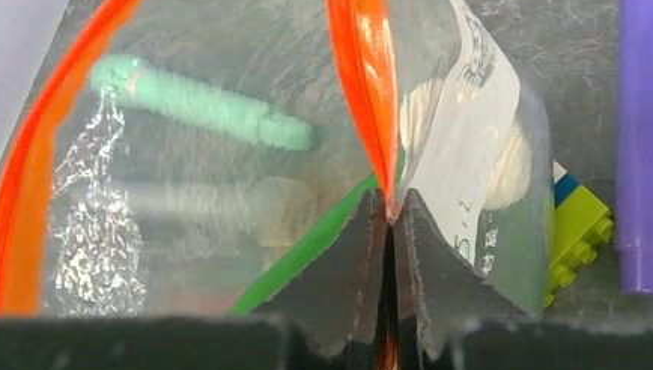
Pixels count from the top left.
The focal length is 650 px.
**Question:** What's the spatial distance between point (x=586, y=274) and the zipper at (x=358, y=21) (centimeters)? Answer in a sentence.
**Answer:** From point (x=586, y=274) to the zipper at (x=358, y=21) it is 26.1 centimeters.

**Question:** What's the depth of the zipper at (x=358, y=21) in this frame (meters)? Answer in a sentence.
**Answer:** Along the camera's viewing axis, the zipper at (x=358, y=21) is 0.120 meters out.

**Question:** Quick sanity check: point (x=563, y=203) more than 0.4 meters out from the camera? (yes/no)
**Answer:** no

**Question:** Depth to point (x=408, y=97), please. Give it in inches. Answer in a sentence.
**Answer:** The depth of point (x=408, y=97) is 5.0 inches.

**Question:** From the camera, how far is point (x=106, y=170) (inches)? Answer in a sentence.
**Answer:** The camera sees point (x=106, y=170) at a depth of 7.1 inches.

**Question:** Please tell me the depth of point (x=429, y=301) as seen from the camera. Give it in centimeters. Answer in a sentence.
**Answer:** The camera is separated from point (x=429, y=301) by 8.4 centimeters.

